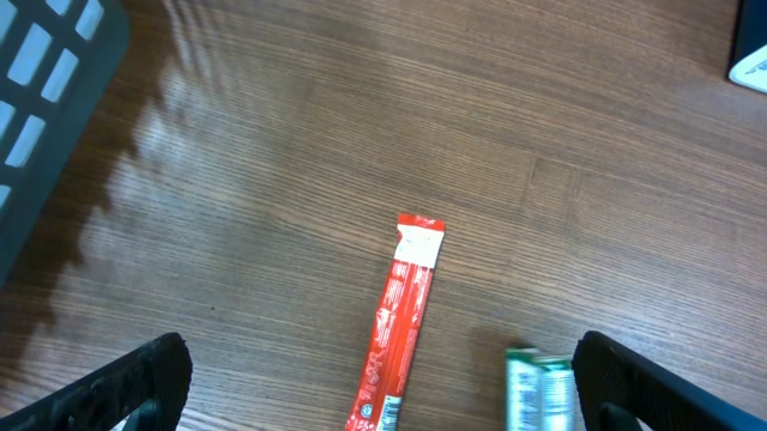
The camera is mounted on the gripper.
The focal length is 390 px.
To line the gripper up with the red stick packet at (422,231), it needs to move 1.0in to the right.
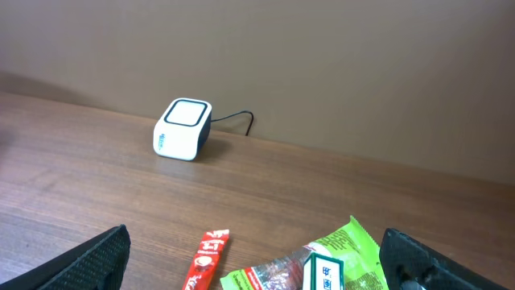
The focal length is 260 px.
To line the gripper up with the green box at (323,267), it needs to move 2.4in to the right.
